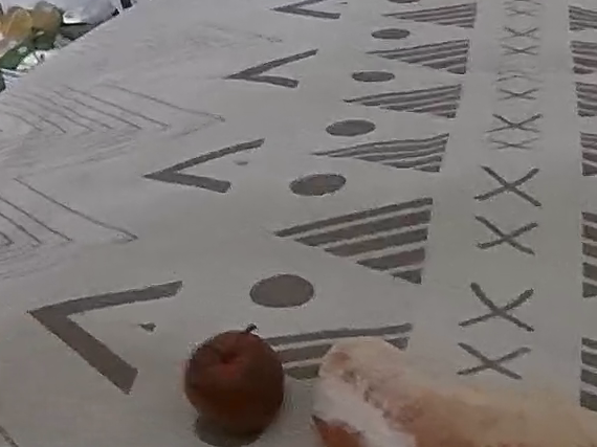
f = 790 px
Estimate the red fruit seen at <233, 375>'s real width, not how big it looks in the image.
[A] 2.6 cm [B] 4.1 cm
A
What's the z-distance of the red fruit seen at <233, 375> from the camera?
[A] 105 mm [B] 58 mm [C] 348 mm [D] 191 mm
D
